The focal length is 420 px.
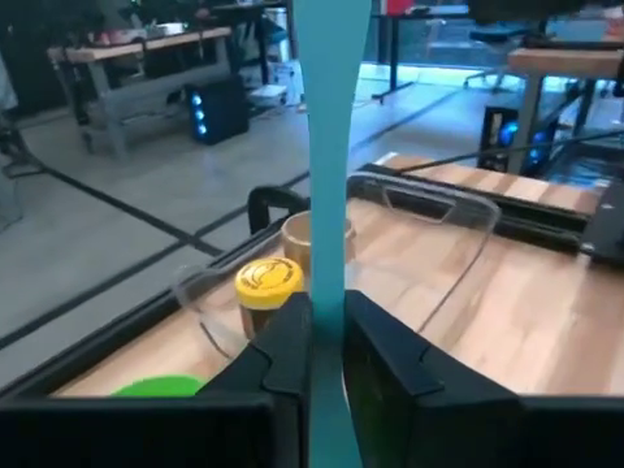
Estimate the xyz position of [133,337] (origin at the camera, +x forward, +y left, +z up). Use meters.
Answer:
(0.403, 0.176, -0.102)

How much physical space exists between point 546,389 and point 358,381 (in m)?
0.314

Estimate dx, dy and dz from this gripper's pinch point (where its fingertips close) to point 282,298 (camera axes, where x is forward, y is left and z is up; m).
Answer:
(0.168, 0.024, -0.022)

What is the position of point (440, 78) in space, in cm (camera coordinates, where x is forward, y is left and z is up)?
(470.3, -139.8, 170.7)

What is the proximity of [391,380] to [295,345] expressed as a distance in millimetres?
17

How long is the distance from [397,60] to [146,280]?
3.964 metres

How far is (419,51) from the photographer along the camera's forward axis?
185.64 inches

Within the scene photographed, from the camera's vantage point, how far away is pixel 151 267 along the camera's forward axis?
6.861 feet

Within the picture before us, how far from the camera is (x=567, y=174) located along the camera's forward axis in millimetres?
2465

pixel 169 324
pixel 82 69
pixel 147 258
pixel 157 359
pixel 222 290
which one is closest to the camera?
pixel 157 359

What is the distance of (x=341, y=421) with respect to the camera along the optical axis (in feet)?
0.352

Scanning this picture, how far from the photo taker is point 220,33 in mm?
3601

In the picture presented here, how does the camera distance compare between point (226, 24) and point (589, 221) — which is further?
point (226, 24)

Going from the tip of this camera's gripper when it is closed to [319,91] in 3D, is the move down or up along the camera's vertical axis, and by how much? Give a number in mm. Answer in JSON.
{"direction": "up", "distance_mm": 51}

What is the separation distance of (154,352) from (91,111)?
3737 millimetres

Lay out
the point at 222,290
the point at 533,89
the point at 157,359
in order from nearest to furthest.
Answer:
the point at 157,359, the point at 222,290, the point at 533,89

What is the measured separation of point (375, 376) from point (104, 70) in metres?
3.613

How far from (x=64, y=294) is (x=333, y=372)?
86.25 inches

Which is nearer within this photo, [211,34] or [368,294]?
[368,294]

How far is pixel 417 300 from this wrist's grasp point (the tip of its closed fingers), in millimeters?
343

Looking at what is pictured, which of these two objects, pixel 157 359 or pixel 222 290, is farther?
pixel 222 290

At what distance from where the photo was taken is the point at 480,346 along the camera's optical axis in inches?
14.83

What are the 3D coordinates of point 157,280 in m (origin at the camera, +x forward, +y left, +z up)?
(1.986, 0.743, -0.222)

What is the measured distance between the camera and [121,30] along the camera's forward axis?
126.95 inches

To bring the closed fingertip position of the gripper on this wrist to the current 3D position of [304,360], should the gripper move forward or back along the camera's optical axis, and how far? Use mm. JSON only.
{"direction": "back", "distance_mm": 41}

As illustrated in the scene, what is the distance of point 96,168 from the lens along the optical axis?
11.133ft

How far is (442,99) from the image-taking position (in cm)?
431.4
